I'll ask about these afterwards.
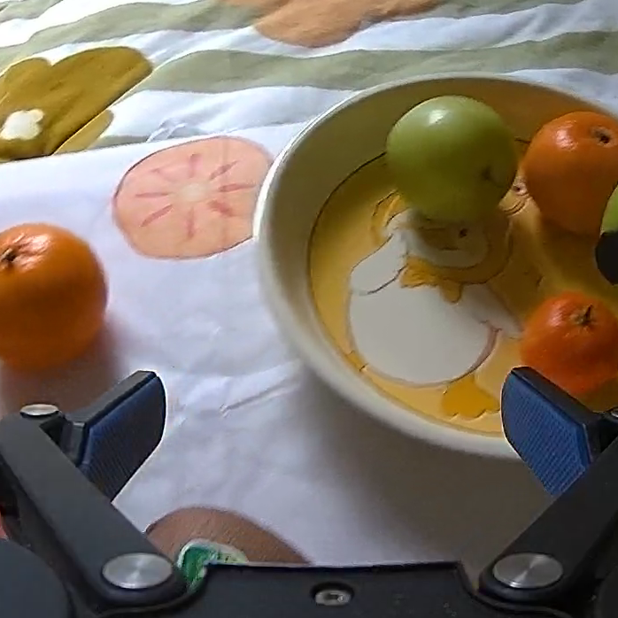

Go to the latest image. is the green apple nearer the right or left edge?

right

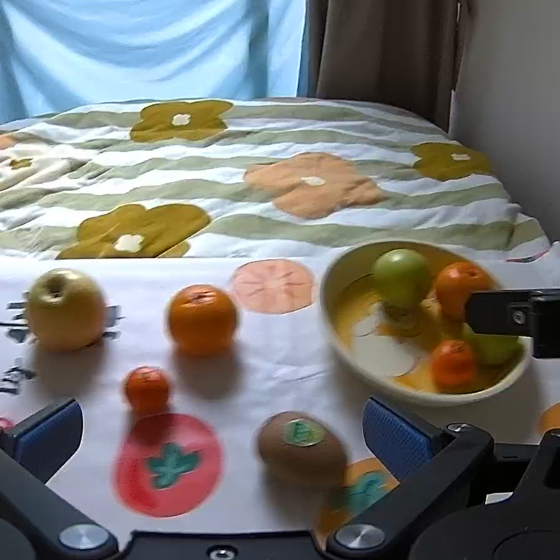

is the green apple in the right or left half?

right

